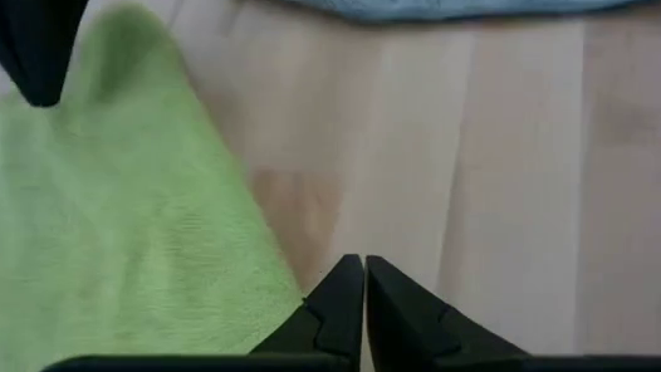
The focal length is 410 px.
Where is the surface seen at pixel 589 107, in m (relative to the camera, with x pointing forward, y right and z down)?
(0.171, 0.108, -0.033)

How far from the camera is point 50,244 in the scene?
19.2 cm

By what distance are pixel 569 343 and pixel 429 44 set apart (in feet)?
0.47

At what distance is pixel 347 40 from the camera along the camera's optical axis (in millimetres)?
214

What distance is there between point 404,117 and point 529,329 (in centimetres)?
10.0

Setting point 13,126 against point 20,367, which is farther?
point 13,126

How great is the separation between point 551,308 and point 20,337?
0.22 m

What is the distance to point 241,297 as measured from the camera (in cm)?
15.9

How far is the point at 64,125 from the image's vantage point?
0.731 feet

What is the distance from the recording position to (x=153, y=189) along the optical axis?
193mm

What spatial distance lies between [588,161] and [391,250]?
0.09 m

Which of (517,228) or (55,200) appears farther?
(55,200)

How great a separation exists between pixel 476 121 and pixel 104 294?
0.587 feet

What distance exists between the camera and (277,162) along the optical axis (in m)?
0.19

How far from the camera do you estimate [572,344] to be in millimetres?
135

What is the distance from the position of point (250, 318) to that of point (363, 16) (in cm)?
16.2

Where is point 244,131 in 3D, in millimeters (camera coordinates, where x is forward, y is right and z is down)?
(201, -43, -27)

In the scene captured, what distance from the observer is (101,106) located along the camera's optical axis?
0.729 feet

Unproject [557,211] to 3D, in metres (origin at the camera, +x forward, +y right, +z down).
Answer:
(0.155, 0.086, 0.010)

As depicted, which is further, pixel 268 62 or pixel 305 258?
pixel 268 62

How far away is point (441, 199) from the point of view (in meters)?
0.17
